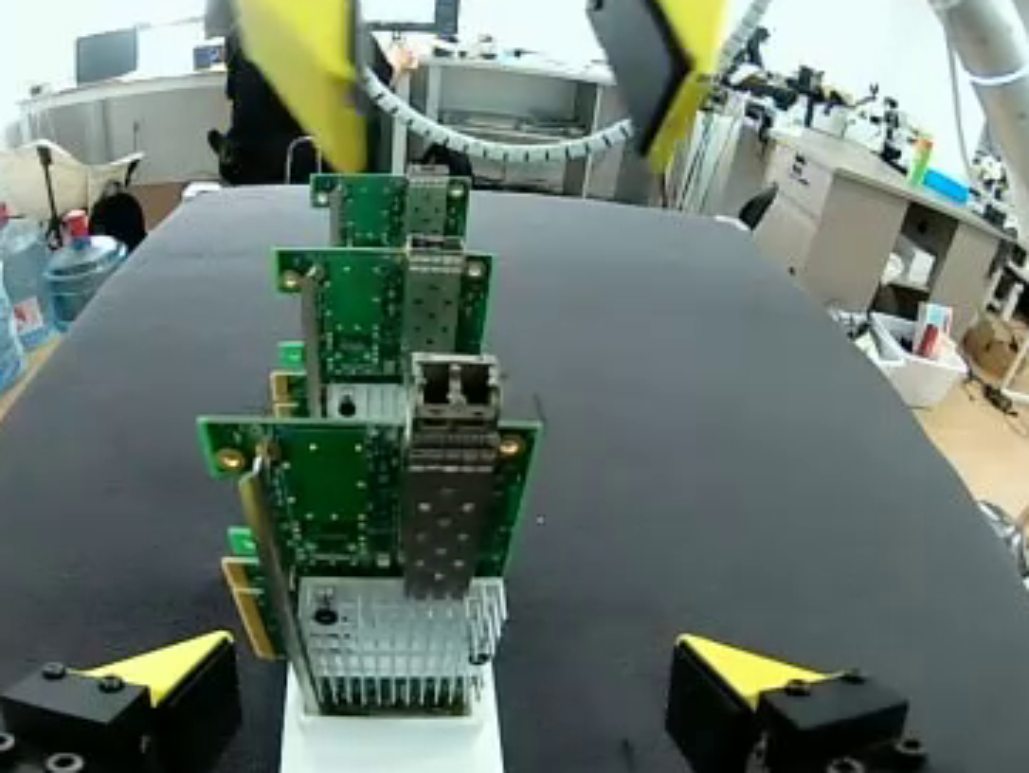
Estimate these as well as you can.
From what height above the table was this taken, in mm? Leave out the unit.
221
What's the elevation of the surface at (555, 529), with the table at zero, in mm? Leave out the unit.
0
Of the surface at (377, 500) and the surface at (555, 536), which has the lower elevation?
surface at (555, 536)
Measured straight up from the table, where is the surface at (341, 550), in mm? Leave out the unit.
114
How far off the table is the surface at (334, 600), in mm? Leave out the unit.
102
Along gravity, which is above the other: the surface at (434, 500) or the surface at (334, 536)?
surface at (434, 500)
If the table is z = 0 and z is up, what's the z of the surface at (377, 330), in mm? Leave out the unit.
123
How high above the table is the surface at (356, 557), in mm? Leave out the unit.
111
